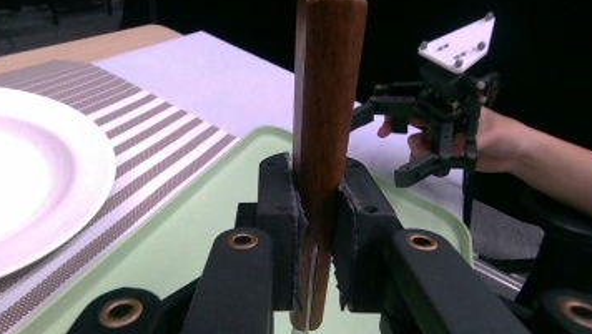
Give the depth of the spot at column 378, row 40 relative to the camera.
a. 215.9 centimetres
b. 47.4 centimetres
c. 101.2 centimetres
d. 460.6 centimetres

c

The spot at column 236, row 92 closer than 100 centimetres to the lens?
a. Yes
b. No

a

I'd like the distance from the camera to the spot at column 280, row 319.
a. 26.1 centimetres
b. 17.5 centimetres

a

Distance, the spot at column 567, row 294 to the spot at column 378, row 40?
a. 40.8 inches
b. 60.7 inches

a

